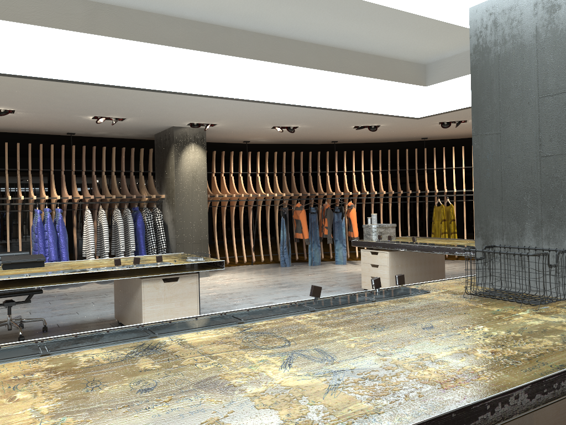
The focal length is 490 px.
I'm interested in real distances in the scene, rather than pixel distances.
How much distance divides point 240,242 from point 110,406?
1702 cm

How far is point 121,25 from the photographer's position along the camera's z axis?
11.7ft

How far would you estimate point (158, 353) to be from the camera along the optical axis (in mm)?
1834

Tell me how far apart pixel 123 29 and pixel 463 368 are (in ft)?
10.6

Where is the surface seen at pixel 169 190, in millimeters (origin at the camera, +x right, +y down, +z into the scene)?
(-2092, -248, 9071)

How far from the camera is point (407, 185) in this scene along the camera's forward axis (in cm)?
1099

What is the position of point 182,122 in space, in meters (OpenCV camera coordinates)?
(-1.73, -1.41, 8.45)

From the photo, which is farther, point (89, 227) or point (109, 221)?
point (109, 221)

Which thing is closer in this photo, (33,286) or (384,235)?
(33,286)

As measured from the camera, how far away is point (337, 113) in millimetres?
8027

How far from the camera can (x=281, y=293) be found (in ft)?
23.8

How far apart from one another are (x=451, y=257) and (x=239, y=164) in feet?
17.7

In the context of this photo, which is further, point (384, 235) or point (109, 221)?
point (109, 221)

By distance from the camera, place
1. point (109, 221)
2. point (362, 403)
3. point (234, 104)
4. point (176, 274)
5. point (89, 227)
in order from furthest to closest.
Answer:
point (109, 221) → point (89, 227) → point (234, 104) → point (176, 274) → point (362, 403)

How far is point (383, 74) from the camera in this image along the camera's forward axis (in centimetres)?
494

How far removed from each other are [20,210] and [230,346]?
8.00 meters

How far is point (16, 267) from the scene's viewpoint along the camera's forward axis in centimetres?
463

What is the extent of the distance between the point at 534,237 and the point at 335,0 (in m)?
2.12

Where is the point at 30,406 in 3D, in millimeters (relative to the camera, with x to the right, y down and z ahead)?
(-704, 564, 1366)

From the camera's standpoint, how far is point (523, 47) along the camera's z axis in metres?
2.86

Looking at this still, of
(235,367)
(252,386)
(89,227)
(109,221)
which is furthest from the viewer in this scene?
(109,221)

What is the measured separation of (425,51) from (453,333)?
3.53 meters

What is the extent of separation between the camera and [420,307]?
8.34ft
